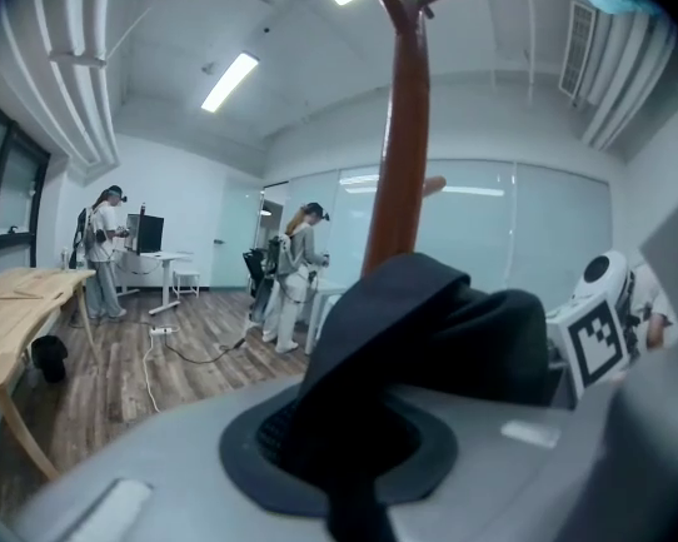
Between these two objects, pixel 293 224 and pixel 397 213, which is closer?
pixel 397 213

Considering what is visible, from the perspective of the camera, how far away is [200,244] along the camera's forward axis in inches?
122.90

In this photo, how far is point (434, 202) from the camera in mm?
2040

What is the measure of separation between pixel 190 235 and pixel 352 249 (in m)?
2.993

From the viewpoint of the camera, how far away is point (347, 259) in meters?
2.620

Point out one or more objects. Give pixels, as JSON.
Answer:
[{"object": "black cloth", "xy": [427, 344]}]

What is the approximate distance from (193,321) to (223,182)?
2776 millimetres

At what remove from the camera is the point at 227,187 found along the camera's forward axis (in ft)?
10.937

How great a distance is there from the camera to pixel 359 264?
250.8 cm

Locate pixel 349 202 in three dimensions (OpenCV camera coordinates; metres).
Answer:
(0.160, -1.005, 2.680)

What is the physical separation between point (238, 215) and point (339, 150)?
2435mm

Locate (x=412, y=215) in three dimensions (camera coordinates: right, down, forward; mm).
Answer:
(48, -37, 119)

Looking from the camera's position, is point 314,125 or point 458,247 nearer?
point 458,247

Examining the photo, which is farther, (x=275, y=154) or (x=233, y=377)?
(x=275, y=154)

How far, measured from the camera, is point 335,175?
285.3 centimetres

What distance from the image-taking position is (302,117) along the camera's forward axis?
116.04 inches

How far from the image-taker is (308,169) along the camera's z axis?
317.2 centimetres

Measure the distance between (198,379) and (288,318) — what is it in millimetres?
1032
